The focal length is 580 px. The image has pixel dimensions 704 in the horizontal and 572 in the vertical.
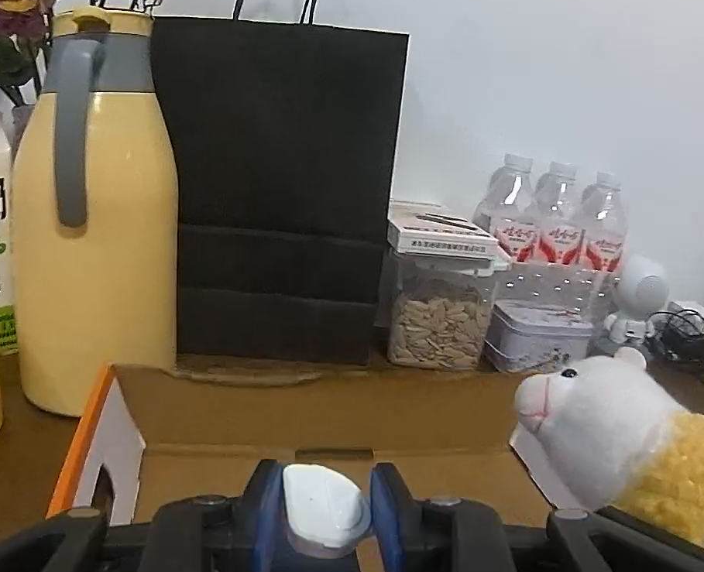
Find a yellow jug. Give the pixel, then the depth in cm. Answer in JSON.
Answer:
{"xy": [93, 219], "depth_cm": 37.1}

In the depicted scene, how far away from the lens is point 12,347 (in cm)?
49.5

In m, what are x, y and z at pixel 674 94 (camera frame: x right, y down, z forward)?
(0.433, -0.265, 0.661)

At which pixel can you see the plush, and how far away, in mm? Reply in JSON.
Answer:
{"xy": [681, 467], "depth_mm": 141}

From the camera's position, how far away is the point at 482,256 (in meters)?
0.530

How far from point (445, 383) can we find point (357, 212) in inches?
7.80

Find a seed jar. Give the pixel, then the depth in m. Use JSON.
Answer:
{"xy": [441, 312], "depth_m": 0.567}

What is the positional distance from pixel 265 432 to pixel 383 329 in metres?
0.246

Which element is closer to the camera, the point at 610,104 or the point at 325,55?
the point at 325,55

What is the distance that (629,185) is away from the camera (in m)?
0.692

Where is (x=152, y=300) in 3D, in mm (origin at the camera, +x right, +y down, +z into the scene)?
(-154, 10, 428)

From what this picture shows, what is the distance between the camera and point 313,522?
119 mm

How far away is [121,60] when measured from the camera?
375mm

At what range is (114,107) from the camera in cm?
37.5

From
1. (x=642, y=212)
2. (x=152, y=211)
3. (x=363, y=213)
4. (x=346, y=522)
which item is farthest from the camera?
(x=642, y=212)

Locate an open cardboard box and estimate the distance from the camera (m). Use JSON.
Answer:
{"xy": [333, 412], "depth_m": 0.404}

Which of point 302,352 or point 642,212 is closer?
point 302,352

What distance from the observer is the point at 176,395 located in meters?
0.375

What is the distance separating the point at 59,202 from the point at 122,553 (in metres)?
0.317

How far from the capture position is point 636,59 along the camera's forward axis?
0.642 m

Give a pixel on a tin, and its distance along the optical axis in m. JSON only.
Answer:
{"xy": [538, 339], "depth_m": 0.584}

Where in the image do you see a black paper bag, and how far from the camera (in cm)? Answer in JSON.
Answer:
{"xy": [283, 188], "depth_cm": 53.2}

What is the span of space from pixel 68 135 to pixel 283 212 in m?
0.246
